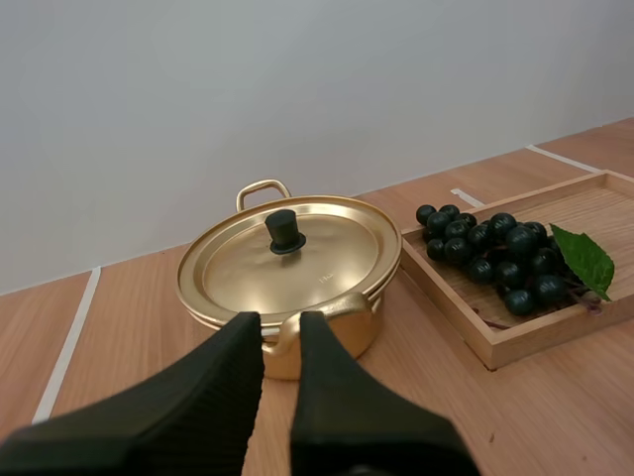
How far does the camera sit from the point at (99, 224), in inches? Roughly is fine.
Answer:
18 inches
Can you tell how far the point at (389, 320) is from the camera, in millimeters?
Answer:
318 millimeters
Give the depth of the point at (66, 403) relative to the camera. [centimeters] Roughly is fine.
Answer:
30 centimeters
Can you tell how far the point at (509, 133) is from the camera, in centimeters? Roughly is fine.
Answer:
55 centimeters
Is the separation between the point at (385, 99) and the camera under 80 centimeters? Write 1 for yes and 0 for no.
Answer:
1
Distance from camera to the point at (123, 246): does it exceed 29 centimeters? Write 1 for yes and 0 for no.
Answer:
1
